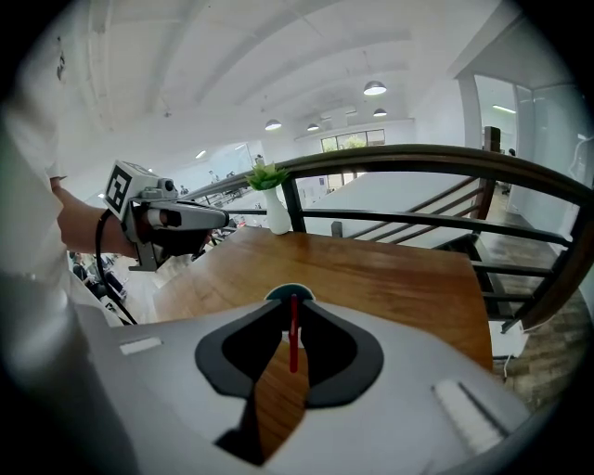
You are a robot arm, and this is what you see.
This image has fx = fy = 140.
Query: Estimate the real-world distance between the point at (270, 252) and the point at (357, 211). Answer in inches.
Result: I get 14.7 inches.
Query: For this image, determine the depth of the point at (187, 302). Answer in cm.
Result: Somewhere near 38.7 centimetres.
